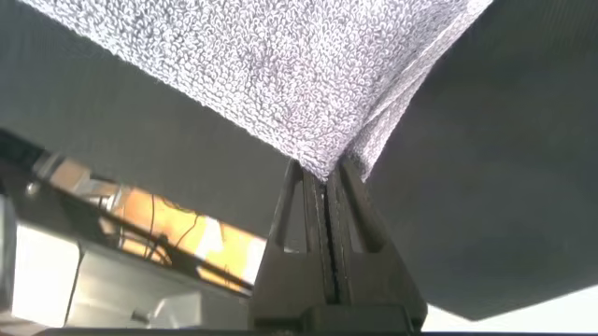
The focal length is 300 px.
### How far away does pixel (219, 307) sit from the point where this was shot? (in centimeters) Just the number.
29.9

### Say the depth of pixel (53, 137). (in centimeters) Just the number.
20.8

### If I'm looking through this camera, how far away is pixel (153, 286)? (in centimeters) Just the number.
29.1

### Which of these two is further from the camera: pixel (87, 269), pixel (236, 142)?
pixel (87, 269)

### Checking: how far is pixel (388, 203) from my camera right now? (in centimeters) Just the number.
21.3

### For this image, determine the depth of pixel (444, 155). (in centimeters) Just the number.
18.1

